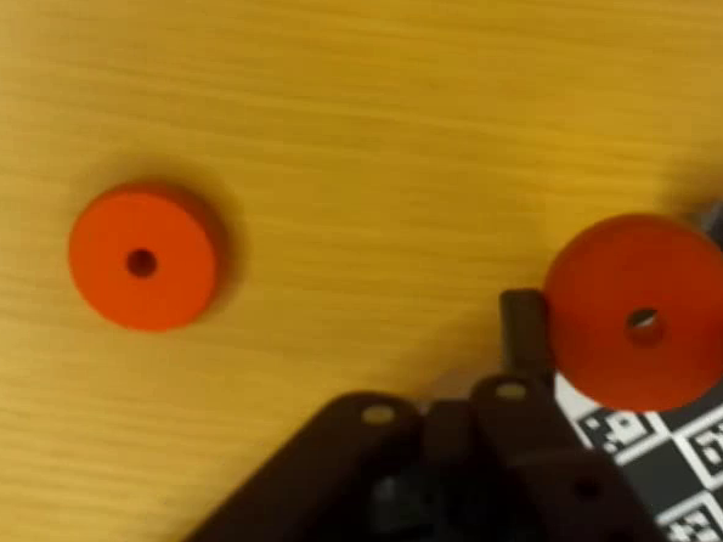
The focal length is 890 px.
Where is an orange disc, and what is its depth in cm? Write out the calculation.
Position in the image: (642, 291)
Endpoints: (643, 214), (643, 410)
Apparent size = 410 - 214 = 196 px
True size ≈ 3.6 cm
Distance = focal length × true size / apparent size = 890 × 3.6 / 196 = 16.3 cm
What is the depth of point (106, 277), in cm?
21.3
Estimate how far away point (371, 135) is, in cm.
21.4
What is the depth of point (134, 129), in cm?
21.3
